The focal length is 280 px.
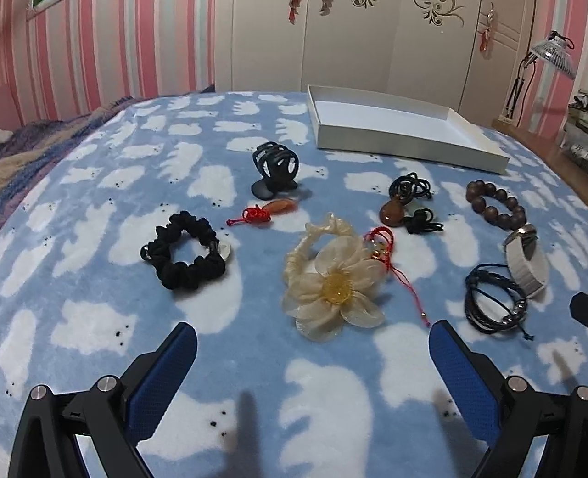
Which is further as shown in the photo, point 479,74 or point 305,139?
point 479,74

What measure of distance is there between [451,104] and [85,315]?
156.4 centimetres

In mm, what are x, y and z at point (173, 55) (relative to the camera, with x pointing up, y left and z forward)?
(1232, 830, 1489)

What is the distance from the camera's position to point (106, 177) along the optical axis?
0.30m

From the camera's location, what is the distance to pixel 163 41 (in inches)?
55.53

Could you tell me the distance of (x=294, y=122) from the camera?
1.431 feet

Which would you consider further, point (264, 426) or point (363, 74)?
point (363, 74)

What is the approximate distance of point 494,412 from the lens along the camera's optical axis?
0.170 feet

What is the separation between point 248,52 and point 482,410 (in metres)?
1.35

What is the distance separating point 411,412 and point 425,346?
0.160 ft

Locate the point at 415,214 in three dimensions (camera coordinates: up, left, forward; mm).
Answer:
(24, -113, 247)

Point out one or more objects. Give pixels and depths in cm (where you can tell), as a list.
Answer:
- black scrunchie [185,251]: 21.6 cm
- empty white tray [408,139]: 35.2 cm
- red cord charm [385,251]
- cream flower hair tie [334,283]

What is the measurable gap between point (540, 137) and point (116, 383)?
1257 millimetres

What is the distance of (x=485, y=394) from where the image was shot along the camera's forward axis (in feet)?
0.19

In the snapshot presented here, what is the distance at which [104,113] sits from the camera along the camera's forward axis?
1165mm

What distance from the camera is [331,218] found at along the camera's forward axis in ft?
0.69

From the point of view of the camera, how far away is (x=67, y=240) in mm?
214
